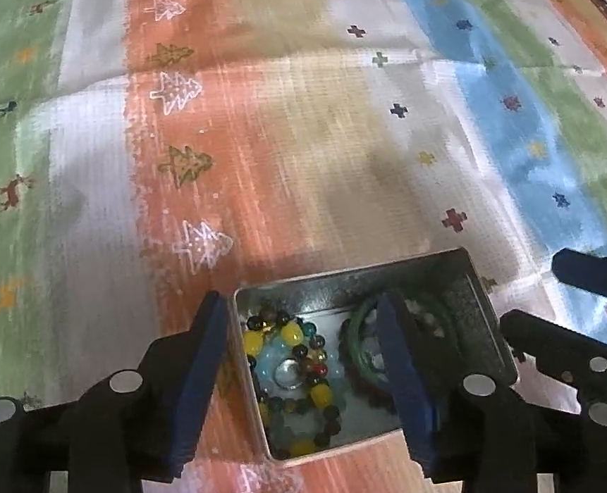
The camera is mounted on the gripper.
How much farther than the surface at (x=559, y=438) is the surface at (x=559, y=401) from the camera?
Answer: 193 mm
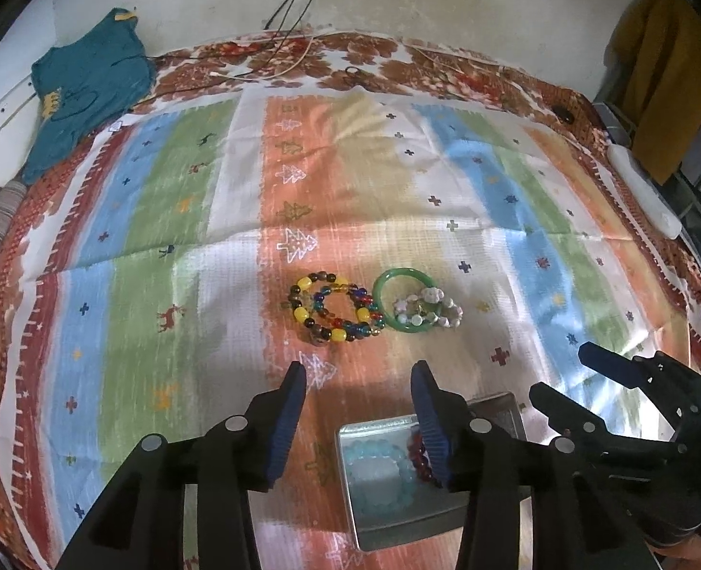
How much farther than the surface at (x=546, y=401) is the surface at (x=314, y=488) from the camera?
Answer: 64 mm
